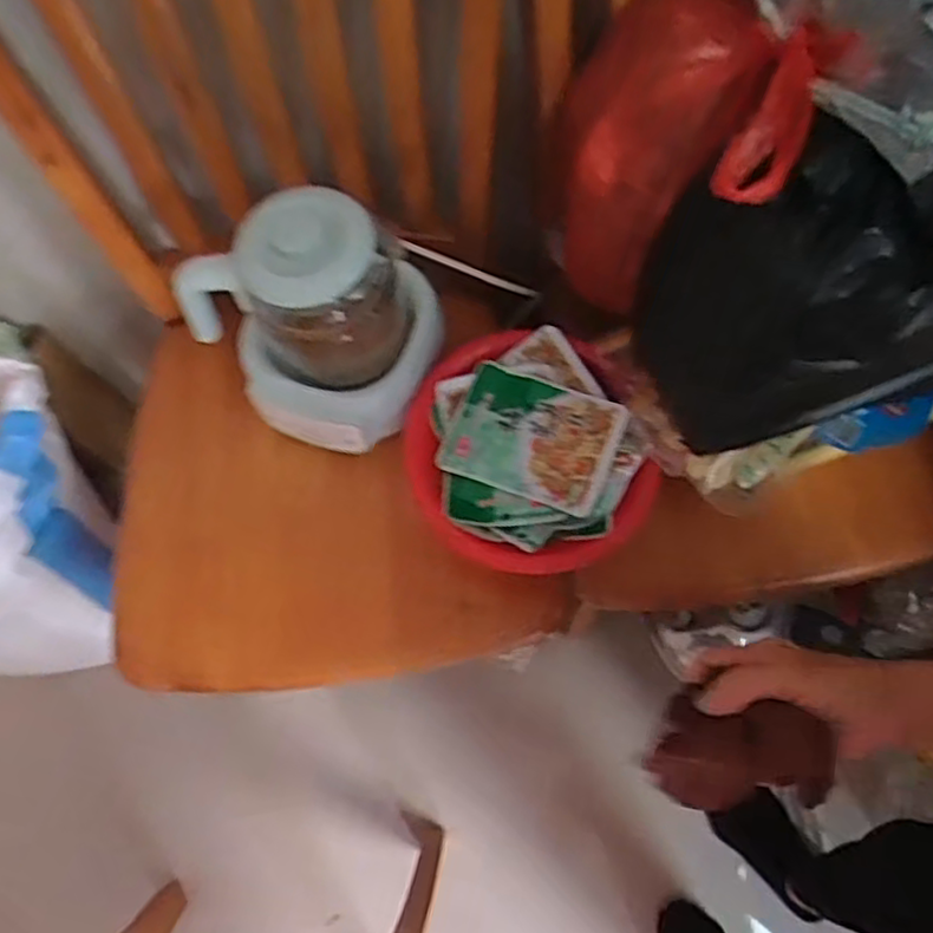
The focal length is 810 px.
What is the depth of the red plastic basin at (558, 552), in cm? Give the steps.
Edge pixels: (432, 369), (611, 553)
Real span ≈ 23.6 cm
Span in pixels = √((611 - 432)² + (553 - 369)²) = 257 px
Depth = focal length × real span / span in pixels = 810 × 23.6 / 257 = 74.4 cm
